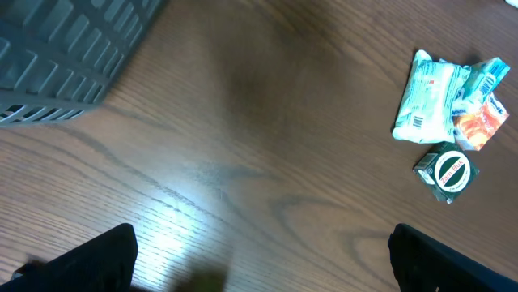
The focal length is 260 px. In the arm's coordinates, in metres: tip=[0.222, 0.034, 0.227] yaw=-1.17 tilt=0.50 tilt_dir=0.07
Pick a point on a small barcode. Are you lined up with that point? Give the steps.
Small barcode: at (490, 80)
Spot straight below the gripper: (226, 175)
Gap right in the picture ≈ 0.326 m
Gap up in the picture ≈ 0.123 m
Picture right, in the arm's axes = (cos(yaw), sin(yaw)) = (cos(-1.17), sin(-1.17)) = (0.390, -0.921)
Picture up, in the arm's axes = (-sin(yaw), cos(yaw)) = (0.921, 0.390)
Move = gap right × picture right + gap up × picture up = 0.326 × (0.390, -0.921) + 0.123 × (0.921, 0.390) = (0.240, -0.252) m
Target = tip + move = (0.222, 0.034) + (0.240, -0.252) = (0.462, -0.218) m
Length of the move = √(0.240² + (-0.252)²) = 0.348 m
Lined up (within 0.02 m)? 0.348 ≥ 0.02, so no
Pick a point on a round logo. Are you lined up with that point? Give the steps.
Round logo: at (452, 165)
Spot straight below the gripper: (226, 175)
Gap right in the picture ≈ 0.301 m
Gap up in the picture ≈ 0.014 m
Picture right, in the arm's axes = (cos(yaw), sin(yaw)) = (cos(-1.17), sin(-1.17)) = (0.390, -0.921)
Picture up, in the arm's axes = (-sin(yaw), cos(yaw)) = (0.921, 0.390)
Move = gap right × picture right + gap up × picture up = 0.301 × (0.390, -0.921) + 0.014 × (0.921, 0.390) = (0.130, -0.272) m
Target = tip + move = (0.222, 0.034) + (0.130, -0.272) = (0.352, -0.238) m
Length of the move = √(0.130² + (-0.272)²) = 0.301 m
Lined up (within 0.02 m)? 0.301 ≥ 0.02, so no
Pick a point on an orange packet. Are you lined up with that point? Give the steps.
Orange packet: at (477, 125)
Spot straight below the gripper: (226, 175)
Gap right in the picture ≈ 0.333 m
Gap up in the picture ≈ 0.068 m
Picture right, in the arm's axes = (cos(yaw), sin(yaw)) = (cos(-1.17), sin(-1.17)) = (0.390, -0.921)
Picture up, in the arm's axes = (-sin(yaw), cos(yaw)) = (0.921, 0.390)
Move = gap right × picture right + gap up × picture up = 0.333 × (0.390, -0.921) + 0.068 × (0.921, 0.390) = (0.192, -0.280) m
Target = tip + move = (0.222, 0.034) + (0.192, -0.280) = (0.414, -0.246) m
Length of the move = √(0.192² + (-0.280)²) = 0.340 m
Lined up (within 0.02 m)? 0.340 ≥ 0.02, so no
